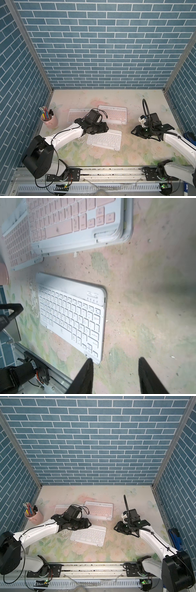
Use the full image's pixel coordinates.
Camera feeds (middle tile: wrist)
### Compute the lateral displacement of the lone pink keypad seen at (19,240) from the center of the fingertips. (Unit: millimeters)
It's 298mm to the left.

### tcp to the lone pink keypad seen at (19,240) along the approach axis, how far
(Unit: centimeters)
About 32.3cm, forward only.

